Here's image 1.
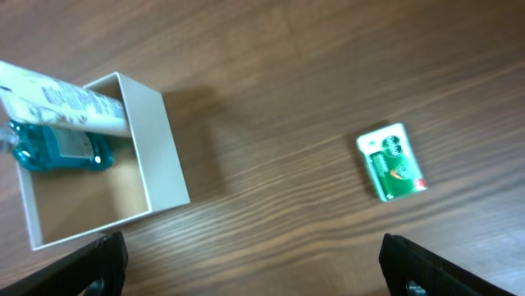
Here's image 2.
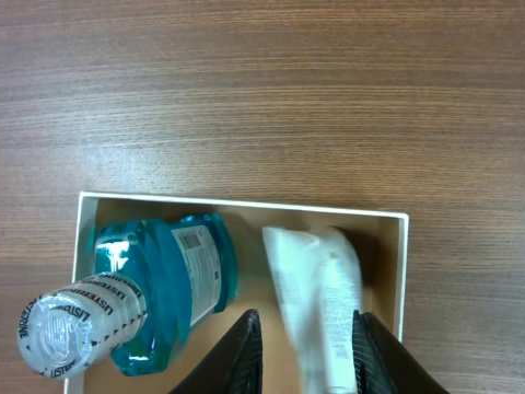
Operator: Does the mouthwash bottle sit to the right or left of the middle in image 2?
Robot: left
